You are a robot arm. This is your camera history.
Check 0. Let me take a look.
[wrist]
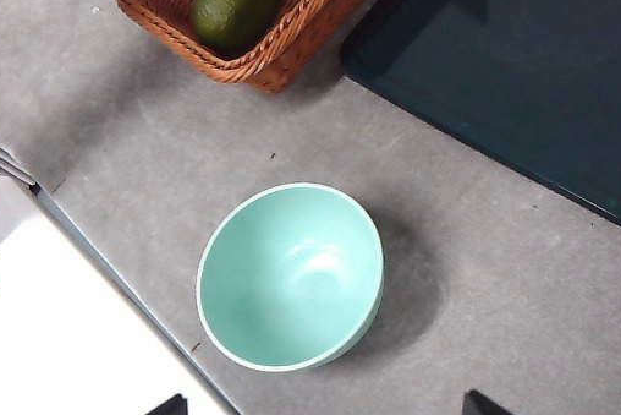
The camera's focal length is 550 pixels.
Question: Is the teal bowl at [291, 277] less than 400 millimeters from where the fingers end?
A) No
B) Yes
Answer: B

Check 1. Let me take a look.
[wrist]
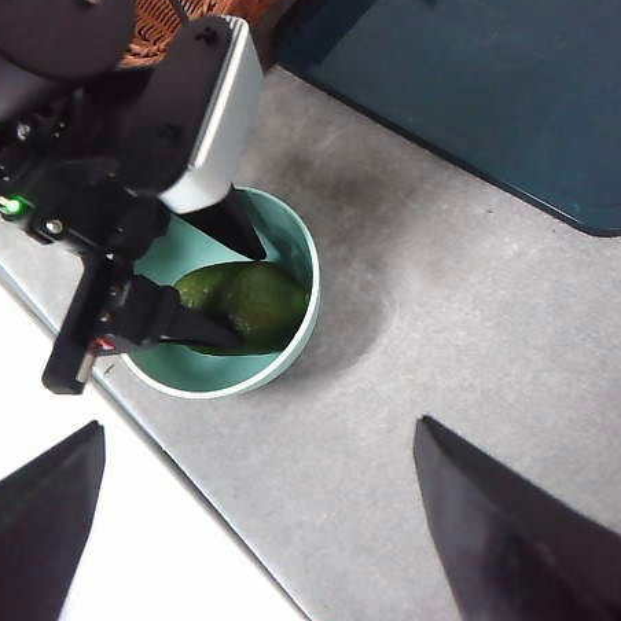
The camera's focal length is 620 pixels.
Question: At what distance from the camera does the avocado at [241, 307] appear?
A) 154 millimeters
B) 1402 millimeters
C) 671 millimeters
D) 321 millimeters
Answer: D

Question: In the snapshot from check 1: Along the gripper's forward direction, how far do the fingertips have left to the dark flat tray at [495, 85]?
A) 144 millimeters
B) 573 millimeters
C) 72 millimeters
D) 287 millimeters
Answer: D

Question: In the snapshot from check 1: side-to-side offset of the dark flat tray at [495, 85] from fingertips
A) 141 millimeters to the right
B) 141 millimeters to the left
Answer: A

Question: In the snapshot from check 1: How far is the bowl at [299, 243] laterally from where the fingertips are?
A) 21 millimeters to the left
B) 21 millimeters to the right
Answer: B

